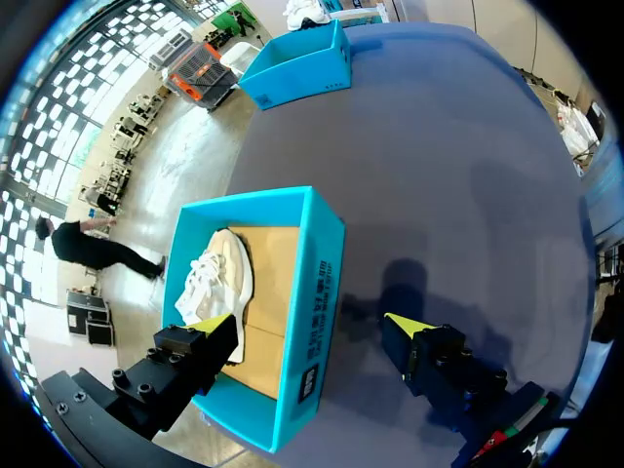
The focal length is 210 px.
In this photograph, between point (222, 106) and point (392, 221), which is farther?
point (222, 106)

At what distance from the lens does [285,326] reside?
1.154ft

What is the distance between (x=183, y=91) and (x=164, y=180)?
1.475m

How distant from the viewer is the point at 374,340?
0.288 metres

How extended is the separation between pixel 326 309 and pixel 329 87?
557mm

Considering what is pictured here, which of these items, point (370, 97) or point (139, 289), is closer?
point (370, 97)

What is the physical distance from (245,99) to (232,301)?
9.367 feet

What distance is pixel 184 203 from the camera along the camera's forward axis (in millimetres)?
2091

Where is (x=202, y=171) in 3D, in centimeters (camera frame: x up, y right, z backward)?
(80.1, -127.8, -210.7)

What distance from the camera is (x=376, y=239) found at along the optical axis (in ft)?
1.087

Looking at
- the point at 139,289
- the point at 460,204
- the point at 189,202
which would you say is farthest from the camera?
the point at 139,289

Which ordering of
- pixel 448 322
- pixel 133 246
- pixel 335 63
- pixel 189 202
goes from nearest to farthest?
pixel 448 322 → pixel 335 63 → pixel 189 202 → pixel 133 246

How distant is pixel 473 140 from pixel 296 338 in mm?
475

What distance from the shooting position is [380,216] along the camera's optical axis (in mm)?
338

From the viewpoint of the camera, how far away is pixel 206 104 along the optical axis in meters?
2.435

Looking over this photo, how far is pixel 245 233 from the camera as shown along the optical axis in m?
0.442

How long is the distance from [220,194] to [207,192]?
0.260 m

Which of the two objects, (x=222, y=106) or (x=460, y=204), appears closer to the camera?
(x=460, y=204)

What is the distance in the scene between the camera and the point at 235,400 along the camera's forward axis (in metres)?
0.283

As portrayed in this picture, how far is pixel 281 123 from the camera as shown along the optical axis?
0.516m

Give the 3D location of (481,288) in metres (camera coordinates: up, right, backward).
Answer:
(-0.078, 0.270, -0.236)

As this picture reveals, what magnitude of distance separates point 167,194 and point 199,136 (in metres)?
0.997

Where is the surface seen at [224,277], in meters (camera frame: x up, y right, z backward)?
(-0.072, -0.160, -0.358)
